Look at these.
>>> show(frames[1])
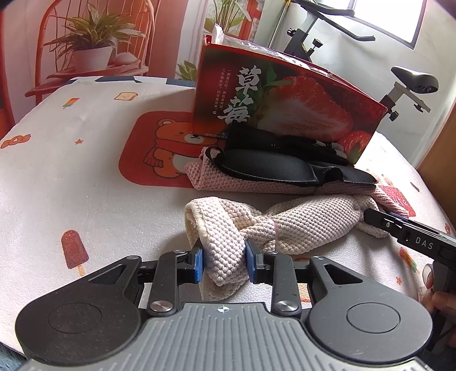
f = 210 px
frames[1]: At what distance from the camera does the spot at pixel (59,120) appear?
about 10.2 inches
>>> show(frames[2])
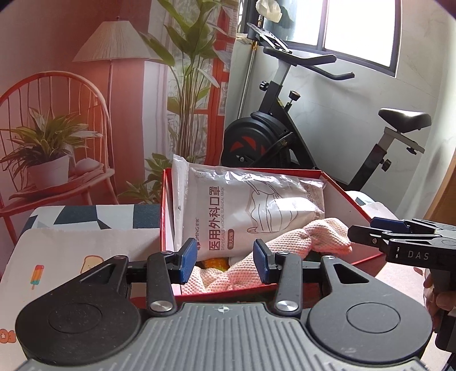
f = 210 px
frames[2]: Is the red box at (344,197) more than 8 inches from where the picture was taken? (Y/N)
Y
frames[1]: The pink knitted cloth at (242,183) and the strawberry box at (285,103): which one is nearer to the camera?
the pink knitted cloth
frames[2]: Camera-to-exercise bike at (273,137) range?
about 40.5 inches
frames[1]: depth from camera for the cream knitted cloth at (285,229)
about 6.6 inches
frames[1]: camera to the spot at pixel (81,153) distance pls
about 8.5 inches
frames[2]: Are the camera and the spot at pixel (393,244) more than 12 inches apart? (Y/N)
N
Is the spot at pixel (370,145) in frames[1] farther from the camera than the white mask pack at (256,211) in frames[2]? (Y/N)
Y
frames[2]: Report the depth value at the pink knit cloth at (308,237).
about 10.9 inches
